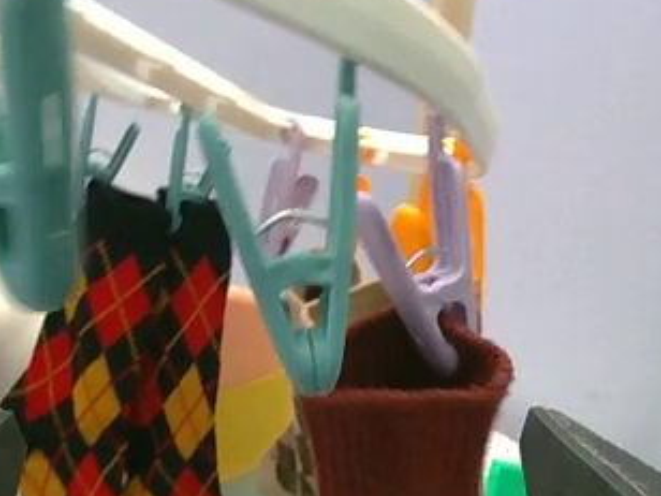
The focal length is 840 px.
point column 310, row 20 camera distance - 15 cm
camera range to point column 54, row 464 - 49 cm
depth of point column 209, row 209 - 45 cm
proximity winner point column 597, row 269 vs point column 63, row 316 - point column 63, row 316
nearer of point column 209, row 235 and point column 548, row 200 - point column 209, row 235
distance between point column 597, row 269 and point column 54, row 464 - 62 cm
